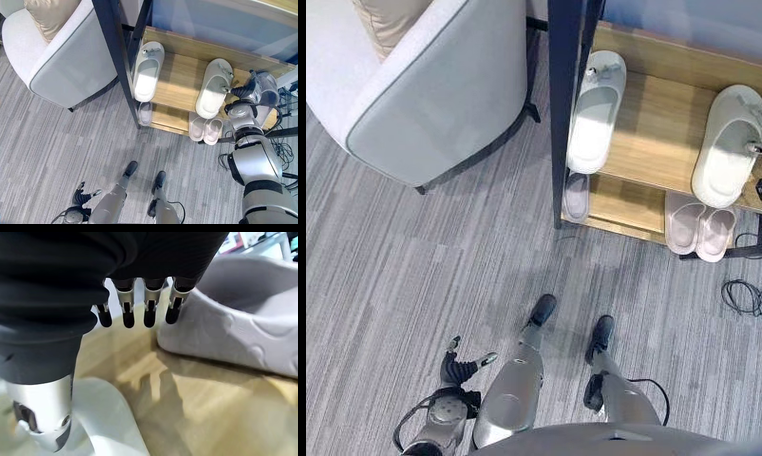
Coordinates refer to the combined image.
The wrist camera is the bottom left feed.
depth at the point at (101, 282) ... 6 centimeters
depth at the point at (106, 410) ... 14 centimeters
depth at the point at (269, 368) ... 16 centimeters
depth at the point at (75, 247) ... 4 centimeters
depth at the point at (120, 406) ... 15 centimeters
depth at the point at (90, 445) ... 13 centimeters
